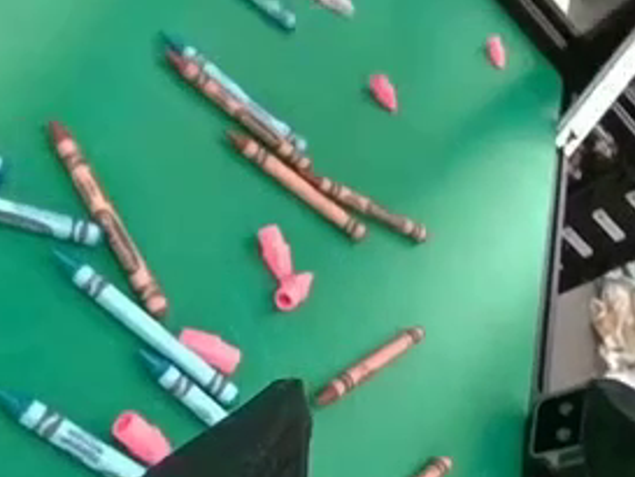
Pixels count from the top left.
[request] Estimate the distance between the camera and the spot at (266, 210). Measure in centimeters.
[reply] 38.6
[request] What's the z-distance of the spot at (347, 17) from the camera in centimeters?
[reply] 52.4
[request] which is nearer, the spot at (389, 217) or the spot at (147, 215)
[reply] spot at (147, 215)
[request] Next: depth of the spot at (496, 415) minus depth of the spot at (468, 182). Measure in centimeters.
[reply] -9.7
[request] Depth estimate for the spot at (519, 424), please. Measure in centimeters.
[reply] 44.1
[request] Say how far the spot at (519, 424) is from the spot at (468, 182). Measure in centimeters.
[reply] 17.5
